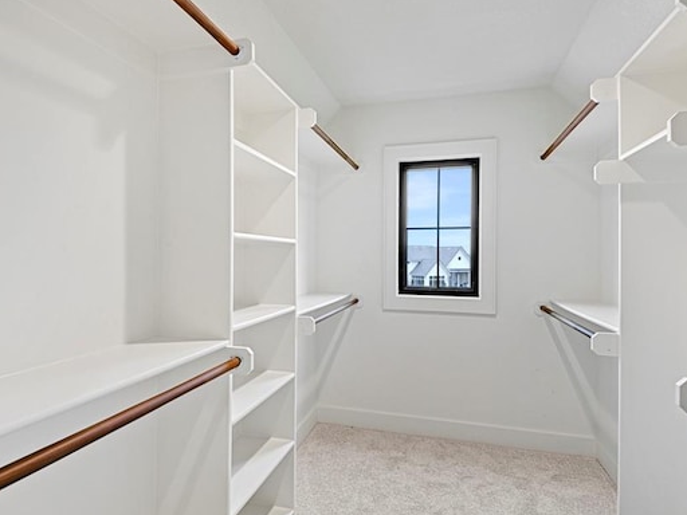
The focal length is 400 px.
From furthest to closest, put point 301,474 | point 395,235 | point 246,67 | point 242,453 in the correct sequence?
point 395,235, point 301,474, point 242,453, point 246,67

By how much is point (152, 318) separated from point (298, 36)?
146cm

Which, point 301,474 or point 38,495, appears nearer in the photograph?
point 38,495

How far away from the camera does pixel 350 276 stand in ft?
9.45

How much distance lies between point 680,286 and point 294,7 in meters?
1.79

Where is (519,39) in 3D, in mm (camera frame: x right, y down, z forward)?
(875, -1083, 1971)

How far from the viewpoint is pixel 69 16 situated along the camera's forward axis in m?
1.04

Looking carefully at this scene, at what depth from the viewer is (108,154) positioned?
3.86 feet

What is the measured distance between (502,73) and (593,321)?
4.92 feet

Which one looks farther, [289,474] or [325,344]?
[325,344]

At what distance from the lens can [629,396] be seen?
142cm

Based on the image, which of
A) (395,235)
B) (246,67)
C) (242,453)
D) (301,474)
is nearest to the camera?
(246,67)

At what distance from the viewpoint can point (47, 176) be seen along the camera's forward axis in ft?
3.29

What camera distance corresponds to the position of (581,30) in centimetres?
186

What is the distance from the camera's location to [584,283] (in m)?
2.48

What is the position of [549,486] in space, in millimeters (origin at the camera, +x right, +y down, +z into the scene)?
(1089, 1210, 2110)

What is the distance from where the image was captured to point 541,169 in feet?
8.33

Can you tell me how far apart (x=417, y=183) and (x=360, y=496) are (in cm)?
198

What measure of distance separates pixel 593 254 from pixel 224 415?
2.32m

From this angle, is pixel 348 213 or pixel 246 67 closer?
pixel 246 67

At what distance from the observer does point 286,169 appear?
66.3 inches

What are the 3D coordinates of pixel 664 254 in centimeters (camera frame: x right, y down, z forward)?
(108, -1, 134)

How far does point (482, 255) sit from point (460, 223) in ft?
0.91
